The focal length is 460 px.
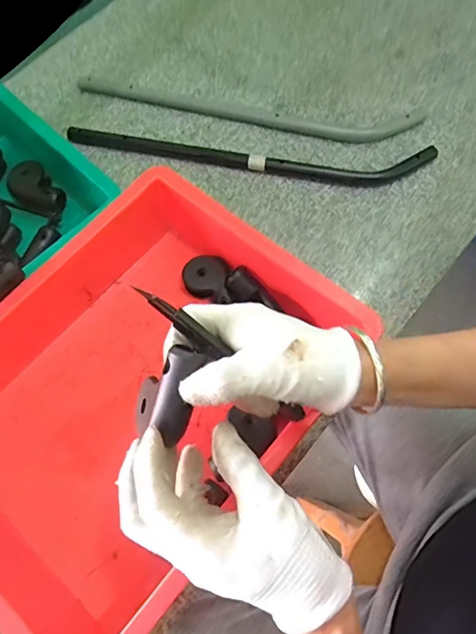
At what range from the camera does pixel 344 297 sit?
1.242 feet

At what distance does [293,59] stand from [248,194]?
222 mm

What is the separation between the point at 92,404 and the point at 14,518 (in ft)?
0.373

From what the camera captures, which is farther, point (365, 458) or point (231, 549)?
point (365, 458)

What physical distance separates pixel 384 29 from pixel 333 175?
0.276m

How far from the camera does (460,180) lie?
0.519m

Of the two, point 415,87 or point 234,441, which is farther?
point 415,87

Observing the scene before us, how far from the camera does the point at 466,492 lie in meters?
0.447

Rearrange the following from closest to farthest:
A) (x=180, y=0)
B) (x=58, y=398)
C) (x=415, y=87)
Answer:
(x=58, y=398)
(x=415, y=87)
(x=180, y=0)

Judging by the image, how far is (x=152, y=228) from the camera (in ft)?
1.563

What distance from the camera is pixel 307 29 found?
0.624m

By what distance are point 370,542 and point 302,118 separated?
0.525m

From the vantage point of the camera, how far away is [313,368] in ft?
0.878

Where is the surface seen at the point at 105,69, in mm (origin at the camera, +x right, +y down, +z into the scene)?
(-176, -328, 608)

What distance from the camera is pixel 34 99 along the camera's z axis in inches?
23.41

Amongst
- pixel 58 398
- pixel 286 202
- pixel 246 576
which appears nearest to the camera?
pixel 246 576

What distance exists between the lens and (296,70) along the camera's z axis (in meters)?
0.596

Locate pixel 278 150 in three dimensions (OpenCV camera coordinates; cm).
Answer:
(4.8, -19.8, 54.4)

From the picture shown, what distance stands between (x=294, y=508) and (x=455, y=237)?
36.3cm

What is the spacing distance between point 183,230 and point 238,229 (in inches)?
3.62

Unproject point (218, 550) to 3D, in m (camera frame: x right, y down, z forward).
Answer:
(-0.010, 0.123, 0.242)

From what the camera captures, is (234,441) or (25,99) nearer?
(234,441)

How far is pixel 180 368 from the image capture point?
0.898 feet
